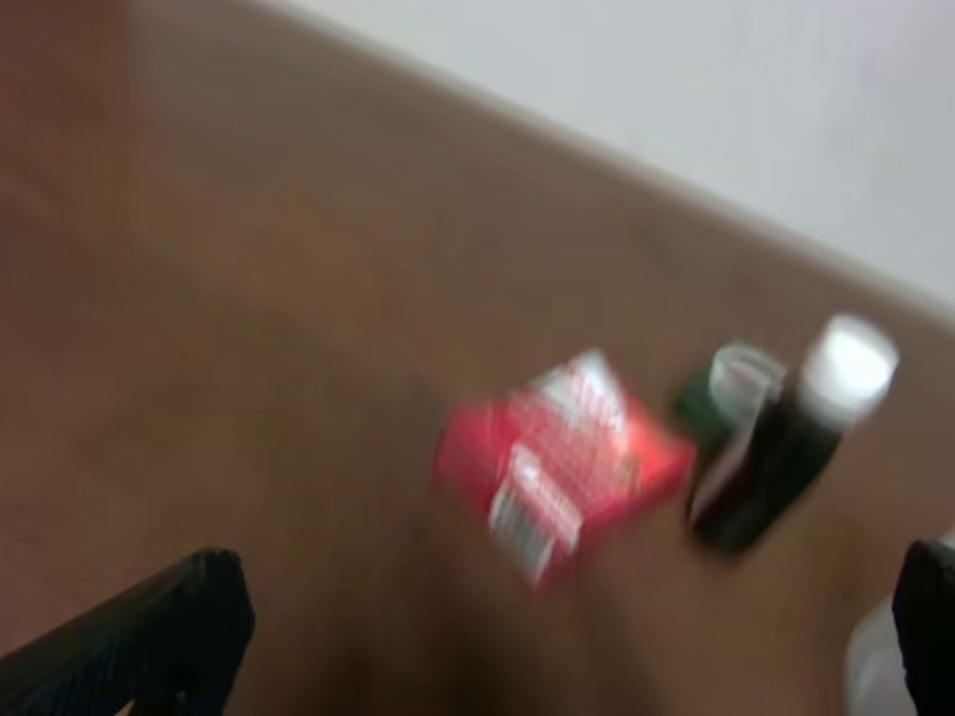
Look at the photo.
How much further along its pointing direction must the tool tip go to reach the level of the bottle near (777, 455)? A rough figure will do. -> About 6 inches along the axis.
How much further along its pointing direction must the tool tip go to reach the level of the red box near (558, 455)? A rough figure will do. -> About 6 inches along the axis.
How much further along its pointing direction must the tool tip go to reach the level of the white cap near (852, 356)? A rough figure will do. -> About 6 inches along the axis.
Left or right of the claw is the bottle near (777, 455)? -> Going by the photo, right.
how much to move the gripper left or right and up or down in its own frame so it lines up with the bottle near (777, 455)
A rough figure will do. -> The in-plane displacement from the gripper axis to the bottle near (777, 455) amounts to 3 inches to the right and 3 inches down.
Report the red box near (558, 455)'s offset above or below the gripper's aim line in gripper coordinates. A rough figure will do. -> For the arm to point straight at the red box near (558, 455), its up/down shift in the end effector's frame is 3 inches down.
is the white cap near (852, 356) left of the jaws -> nope
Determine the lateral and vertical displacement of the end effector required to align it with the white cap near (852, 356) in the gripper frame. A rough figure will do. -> The gripper should go 4 inches to the right and 2 inches down.
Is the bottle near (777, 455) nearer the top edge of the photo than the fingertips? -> Yep.
